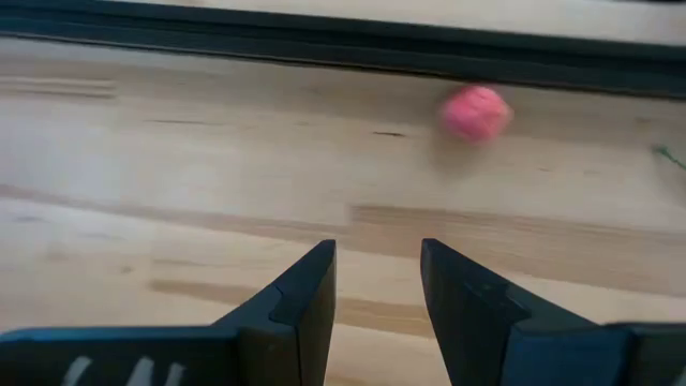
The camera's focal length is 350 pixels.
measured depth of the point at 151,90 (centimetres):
19.9
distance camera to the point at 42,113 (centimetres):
20.7
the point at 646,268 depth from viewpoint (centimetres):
17.9
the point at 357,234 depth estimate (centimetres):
19.5
